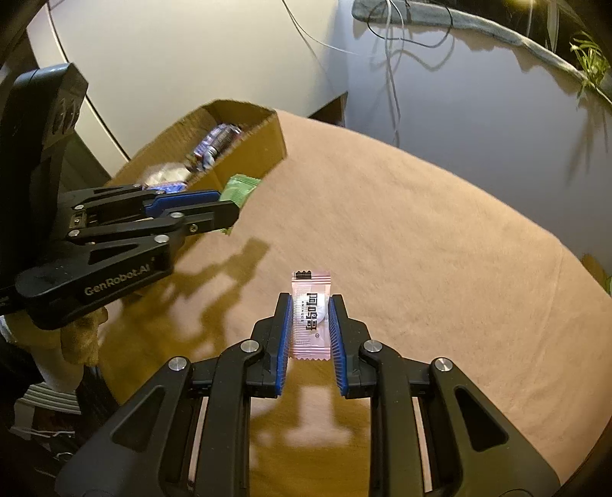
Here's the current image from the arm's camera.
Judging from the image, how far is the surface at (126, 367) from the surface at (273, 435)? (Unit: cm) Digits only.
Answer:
16.8
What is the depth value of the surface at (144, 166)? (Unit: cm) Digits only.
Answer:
27.8
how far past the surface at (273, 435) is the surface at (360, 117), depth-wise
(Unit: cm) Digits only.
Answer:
56.5
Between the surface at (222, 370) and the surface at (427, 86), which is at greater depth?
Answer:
surface at (427, 86)
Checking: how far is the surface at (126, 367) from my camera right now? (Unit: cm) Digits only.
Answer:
16.6
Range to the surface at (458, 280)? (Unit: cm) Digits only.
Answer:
17.3
